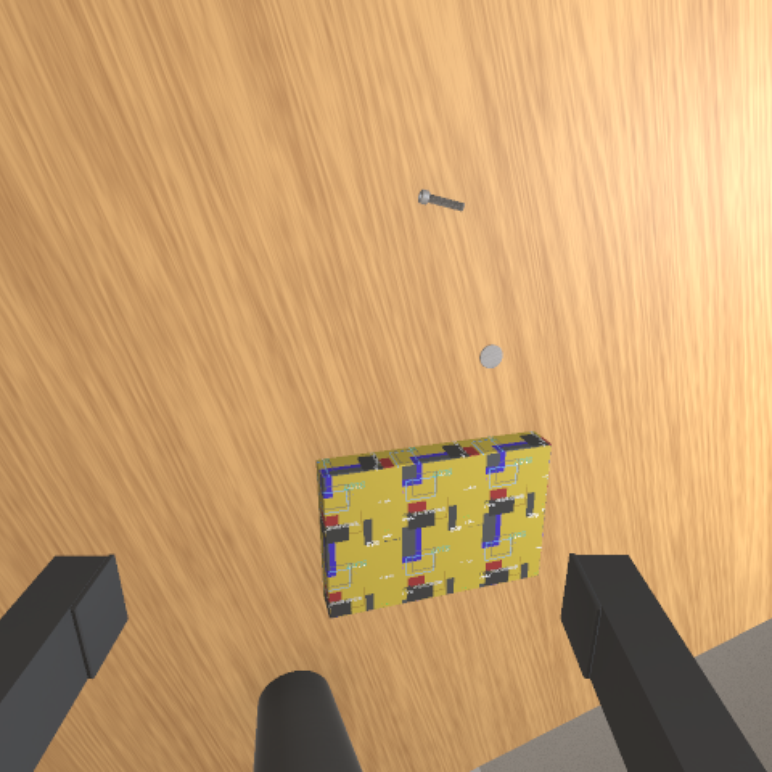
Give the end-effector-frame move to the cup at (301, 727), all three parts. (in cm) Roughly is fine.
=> That's 5 cm left, 30 cm down and 19 cm forward.
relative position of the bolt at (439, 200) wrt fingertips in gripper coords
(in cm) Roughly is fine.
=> The move is 5 cm right, 7 cm up and 29 cm forward.
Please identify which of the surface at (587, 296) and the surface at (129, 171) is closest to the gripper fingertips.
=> The surface at (129, 171), it's closer.
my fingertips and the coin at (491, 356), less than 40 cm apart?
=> yes
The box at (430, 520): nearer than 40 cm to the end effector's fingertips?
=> yes
